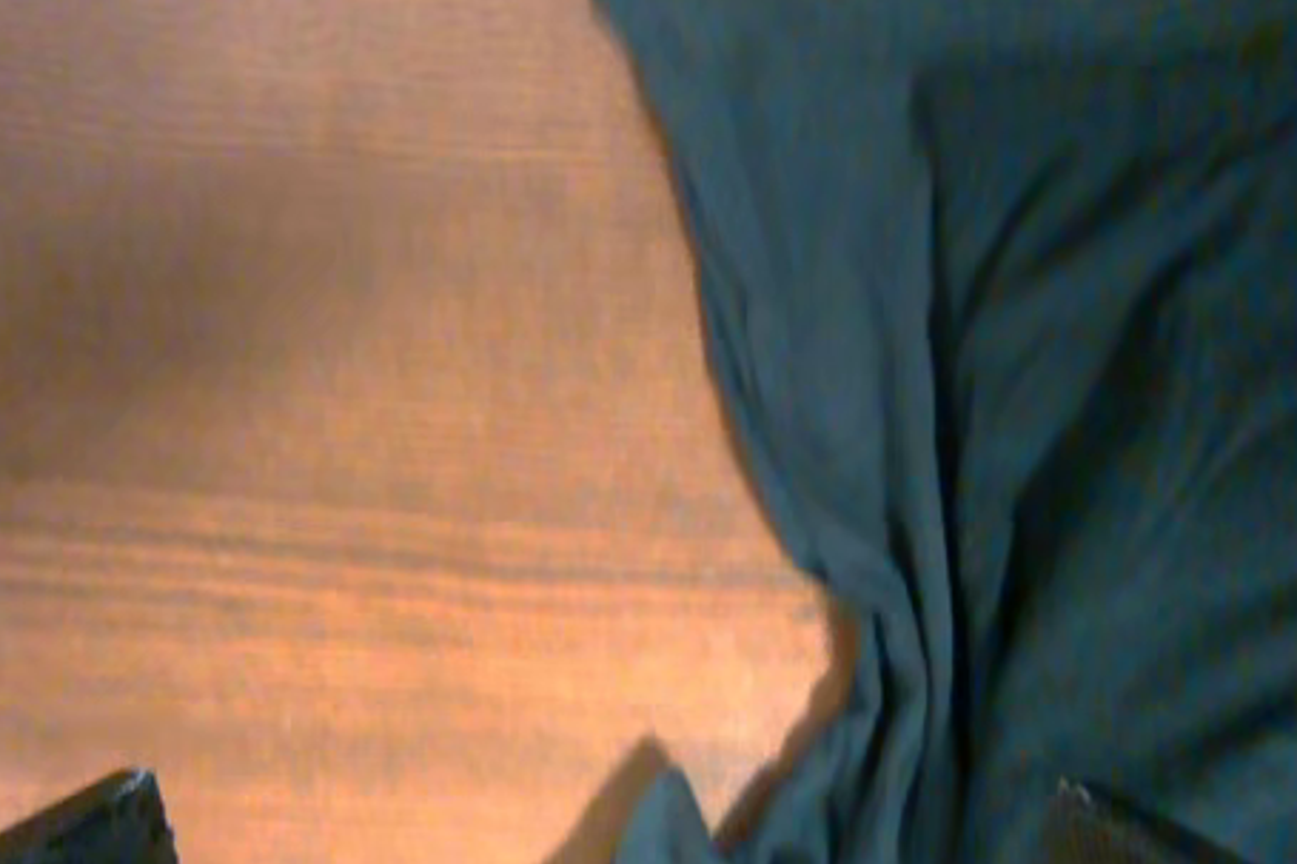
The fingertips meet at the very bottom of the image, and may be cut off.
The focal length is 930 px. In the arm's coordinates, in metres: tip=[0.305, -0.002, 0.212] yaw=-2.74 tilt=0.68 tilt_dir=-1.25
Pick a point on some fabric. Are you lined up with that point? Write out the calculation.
Fabric: pixel (1124, 403)
Where the gripper would land if it went straight down: (559, 754)
Gap right in the picture ~ 0.201 m
Gap up in the picture ~ 0.124 m
Picture right, in the arm's axes = (cos(yaw), sin(yaw)) = (cos(-2.74), sin(-2.74)) = (-0.920, -0.391)
Picture up, in the arm's axes = (-sin(yaw), cos(yaw)) = (0.391, -0.920)
Move = gap right * picture right + gap up * picture up = 0.201 * (-0.920, -0.391) + 0.124 * (0.391, -0.920) = (-0.136, -0.193) m
Target = tip + move = (0.305, -0.002) + (-0.136, -0.193) = (0.169, -0.195) m
Distance to move = sqrt((-0.136)**2 + (-0.193)**2) = 0.236 m
Lined up (within 0.02 m)? 0.236 >= 0.02, so no
